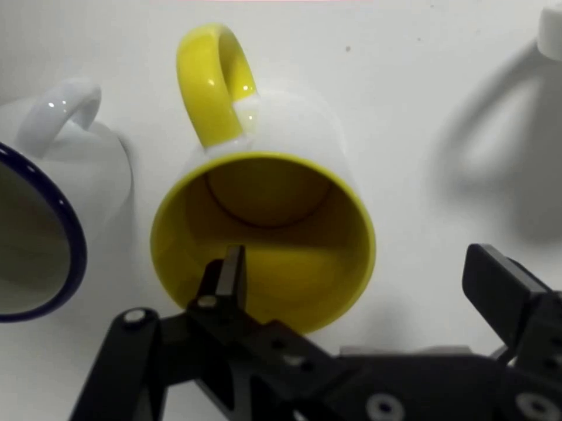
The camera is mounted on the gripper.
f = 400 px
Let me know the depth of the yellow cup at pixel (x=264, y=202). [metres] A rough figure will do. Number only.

0.23

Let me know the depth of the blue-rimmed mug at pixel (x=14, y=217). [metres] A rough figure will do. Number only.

0.23

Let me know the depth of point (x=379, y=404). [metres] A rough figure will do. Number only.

0.07

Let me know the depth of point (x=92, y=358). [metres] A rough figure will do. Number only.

0.31

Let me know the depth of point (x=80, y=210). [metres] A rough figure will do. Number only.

0.16

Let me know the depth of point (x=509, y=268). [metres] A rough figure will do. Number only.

0.13

